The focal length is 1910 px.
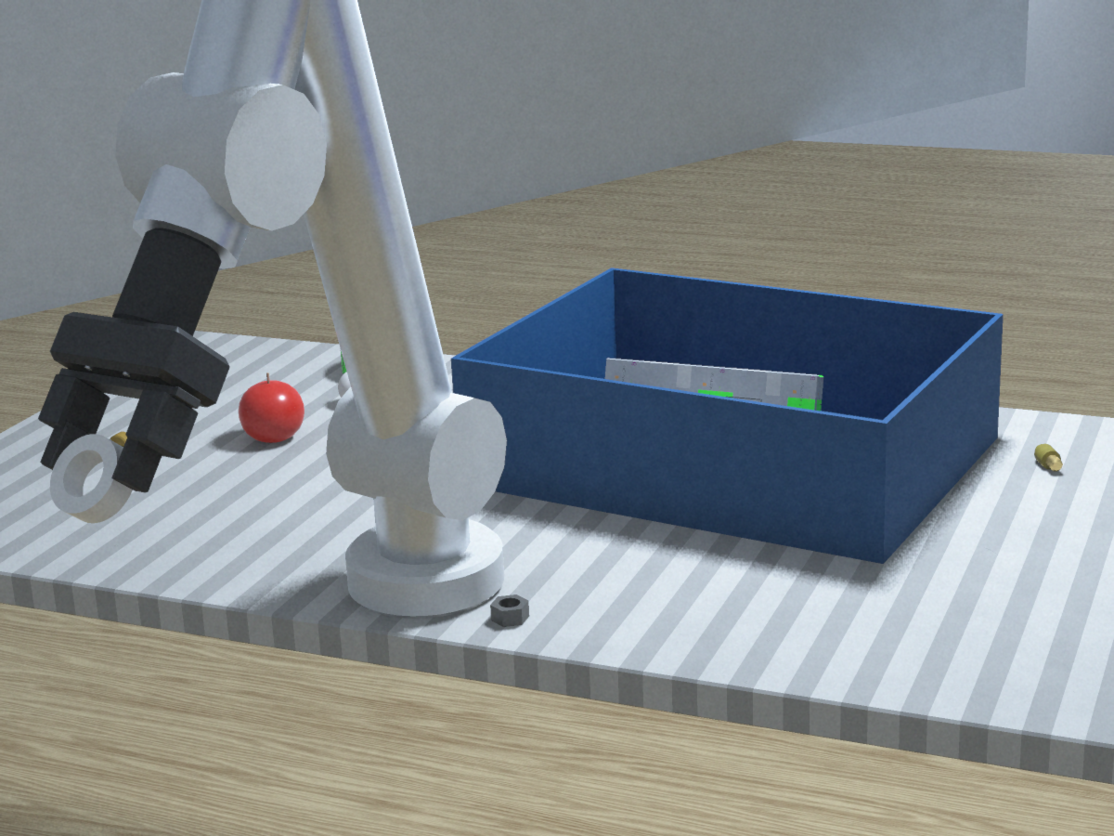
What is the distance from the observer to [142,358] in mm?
1192

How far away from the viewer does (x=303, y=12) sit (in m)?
1.249

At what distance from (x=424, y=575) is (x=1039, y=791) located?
1385 millimetres

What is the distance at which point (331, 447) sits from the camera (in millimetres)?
1465

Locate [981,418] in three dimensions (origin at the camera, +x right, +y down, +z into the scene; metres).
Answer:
(0.380, 0.000, 1.707)

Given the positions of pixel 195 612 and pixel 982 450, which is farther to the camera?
pixel 982 450

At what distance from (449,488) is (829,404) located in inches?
20.81

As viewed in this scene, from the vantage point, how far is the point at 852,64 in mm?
6361

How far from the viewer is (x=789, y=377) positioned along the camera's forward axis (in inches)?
63.90

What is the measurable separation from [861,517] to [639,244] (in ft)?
12.106

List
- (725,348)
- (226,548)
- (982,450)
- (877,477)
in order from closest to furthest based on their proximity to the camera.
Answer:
(877,477)
(226,548)
(982,450)
(725,348)

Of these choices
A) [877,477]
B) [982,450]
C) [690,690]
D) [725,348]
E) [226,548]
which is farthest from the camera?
[725,348]

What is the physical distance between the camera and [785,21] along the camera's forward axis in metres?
6.124

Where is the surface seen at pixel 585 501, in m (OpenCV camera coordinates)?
(0.024, 0.072, 1.645)

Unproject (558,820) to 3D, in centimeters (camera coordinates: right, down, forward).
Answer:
(0.2, 53.5, 253.7)

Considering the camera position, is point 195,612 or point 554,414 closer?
point 195,612

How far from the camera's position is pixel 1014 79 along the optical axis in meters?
6.888

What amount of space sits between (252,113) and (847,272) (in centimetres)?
374.4

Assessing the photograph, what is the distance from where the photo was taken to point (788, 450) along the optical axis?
1529mm

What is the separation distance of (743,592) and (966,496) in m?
0.268

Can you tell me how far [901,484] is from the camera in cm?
153.2

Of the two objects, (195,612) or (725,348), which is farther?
(725,348)

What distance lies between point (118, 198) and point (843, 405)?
338.4cm
